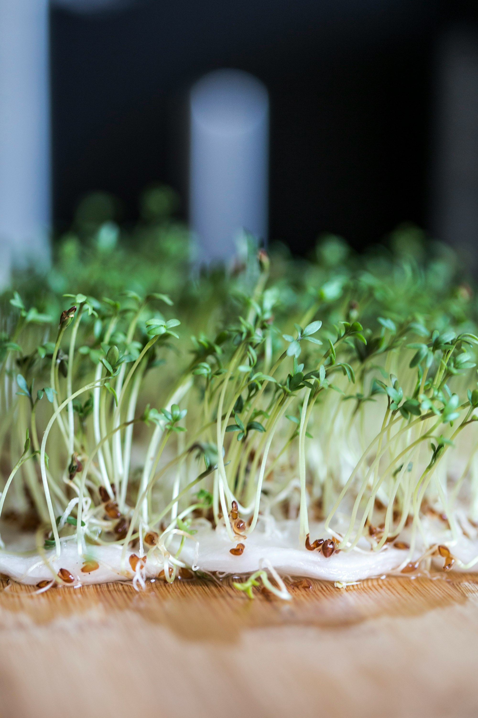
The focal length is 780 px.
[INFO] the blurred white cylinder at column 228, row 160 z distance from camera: 39.1 cm
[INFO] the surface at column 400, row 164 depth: 38.6 cm
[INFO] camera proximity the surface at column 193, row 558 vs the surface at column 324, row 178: the surface at column 193, row 558
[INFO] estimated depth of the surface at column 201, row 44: 38.1 cm
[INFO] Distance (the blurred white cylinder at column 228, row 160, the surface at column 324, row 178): 4.9 cm
